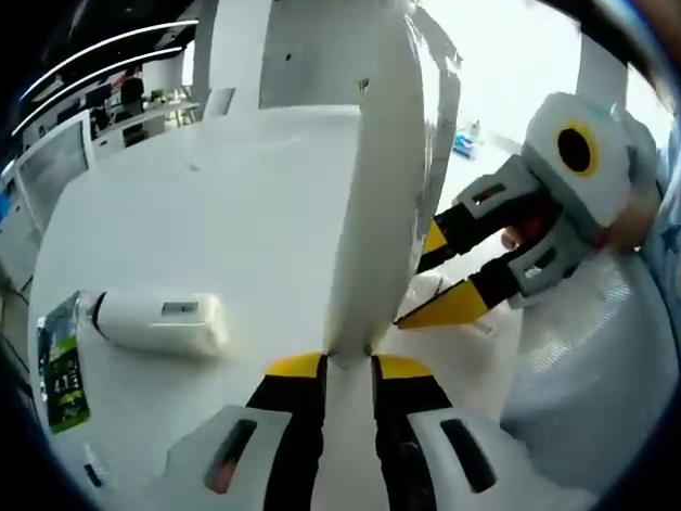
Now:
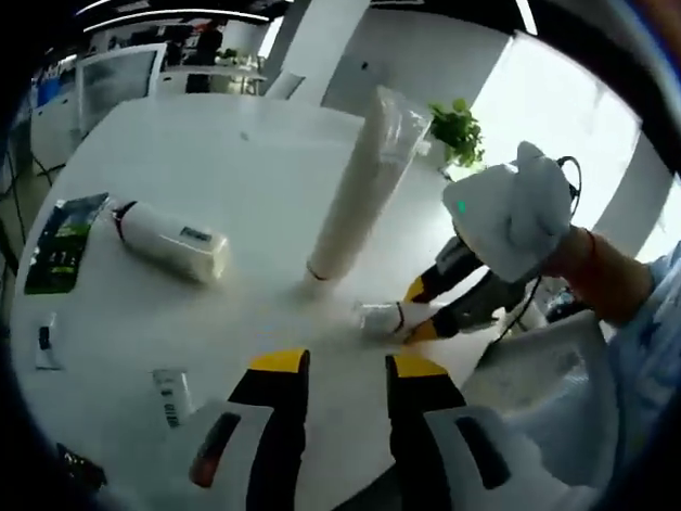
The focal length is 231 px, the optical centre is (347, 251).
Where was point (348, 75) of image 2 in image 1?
[276, 71]
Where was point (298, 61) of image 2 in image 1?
[223, 74]
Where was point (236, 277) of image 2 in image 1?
[244, 332]
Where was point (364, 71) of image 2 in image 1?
[290, 61]
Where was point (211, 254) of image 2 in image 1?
[207, 323]
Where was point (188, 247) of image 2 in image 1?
[179, 326]
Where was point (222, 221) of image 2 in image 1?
[203, 273]
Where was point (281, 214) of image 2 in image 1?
[262, 238]
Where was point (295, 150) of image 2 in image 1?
[251, 162]
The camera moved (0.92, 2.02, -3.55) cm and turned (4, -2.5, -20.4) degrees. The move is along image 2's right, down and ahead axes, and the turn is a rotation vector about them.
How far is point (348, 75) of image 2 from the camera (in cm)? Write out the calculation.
Match in image 1: (276, 71)
Lens distortion: too large to triangulate
Depth: about 294.2 cm
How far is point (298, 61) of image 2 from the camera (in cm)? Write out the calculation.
Match in image 1: (223, 74)
Lens distortion: too large to triangulate
Depth: about 202.4 cm
